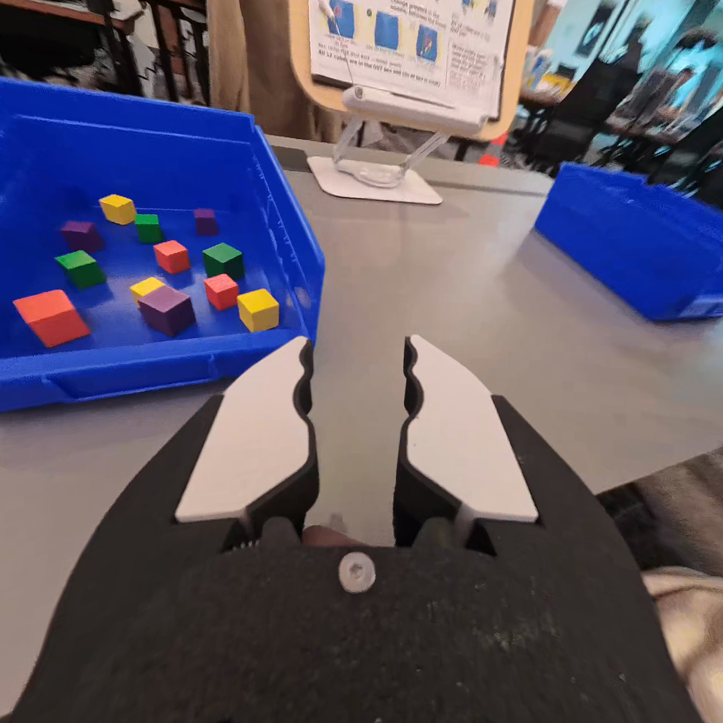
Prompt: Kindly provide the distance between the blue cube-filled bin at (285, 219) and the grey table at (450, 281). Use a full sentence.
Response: A straight line from the blue cube-filled bin at (285, 219) to the grey table at (450, 281) would be 228mm long.

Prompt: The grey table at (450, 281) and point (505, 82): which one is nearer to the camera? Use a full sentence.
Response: Comparing the grey table at (450, 281) with point (505, 82), the nearer to the camera is the grey table at (450, 281).

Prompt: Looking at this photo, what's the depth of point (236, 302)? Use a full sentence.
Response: Measured from the camera, point (236, 302) is 277mm away.

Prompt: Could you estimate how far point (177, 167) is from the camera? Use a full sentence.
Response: The estimated depth of point (177, 167) from the camera is 334mm.

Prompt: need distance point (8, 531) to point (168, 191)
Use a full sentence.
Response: The 3D distance between point (8, 531) and point (168, 191) comes to 345mm.

